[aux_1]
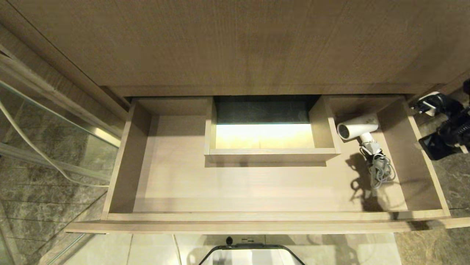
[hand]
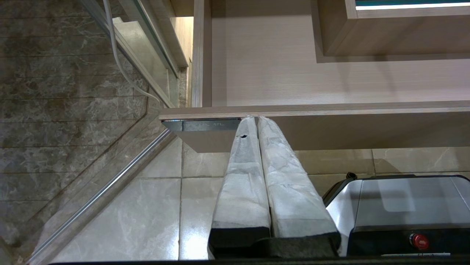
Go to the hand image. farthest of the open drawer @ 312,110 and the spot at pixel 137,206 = The spot at pixel 137,206.
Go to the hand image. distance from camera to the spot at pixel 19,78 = 76.0 cm.
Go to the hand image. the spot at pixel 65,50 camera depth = 78.6 cm.
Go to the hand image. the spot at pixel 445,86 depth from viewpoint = 50.4 cm.
